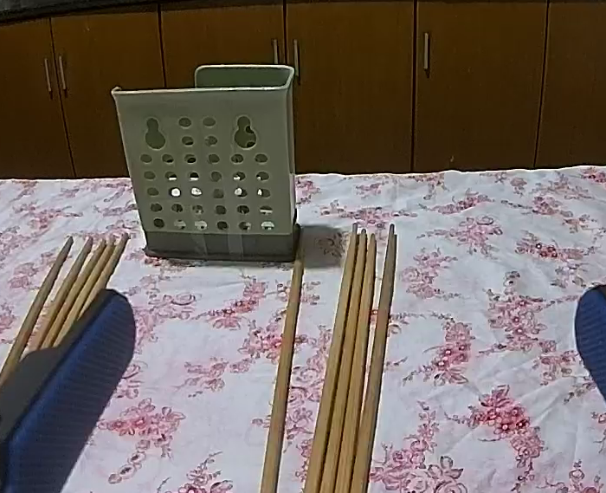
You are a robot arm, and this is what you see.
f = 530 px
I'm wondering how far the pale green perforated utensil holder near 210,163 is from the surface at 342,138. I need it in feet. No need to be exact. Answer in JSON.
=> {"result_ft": 4}
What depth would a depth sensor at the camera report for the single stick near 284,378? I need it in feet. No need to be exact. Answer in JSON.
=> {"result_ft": 1}
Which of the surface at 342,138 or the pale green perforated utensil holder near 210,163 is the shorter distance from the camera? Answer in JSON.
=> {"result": "pale green perforated utensil holder near 210,163"}
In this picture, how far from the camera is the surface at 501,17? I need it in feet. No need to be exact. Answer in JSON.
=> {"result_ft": 5}
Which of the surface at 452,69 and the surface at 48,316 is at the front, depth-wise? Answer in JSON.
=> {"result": "surface at 48,316"}
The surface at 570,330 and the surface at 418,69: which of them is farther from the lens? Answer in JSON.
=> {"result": "surface at 418,69"}
